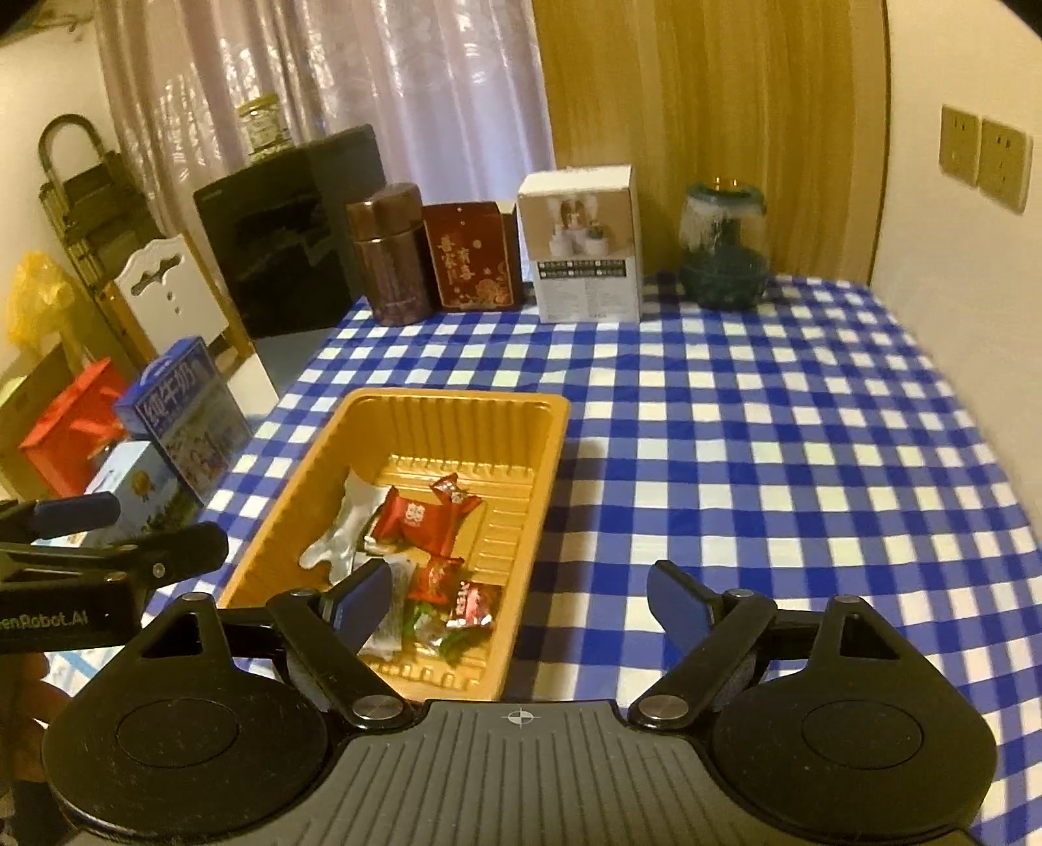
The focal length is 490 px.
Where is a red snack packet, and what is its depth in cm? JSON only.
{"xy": [436, 580], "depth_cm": 34.9}
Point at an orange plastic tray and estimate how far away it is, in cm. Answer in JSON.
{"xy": [396, 436], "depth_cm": 47.3}
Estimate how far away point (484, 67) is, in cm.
111.8
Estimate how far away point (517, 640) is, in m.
0.326
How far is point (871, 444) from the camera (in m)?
0.395
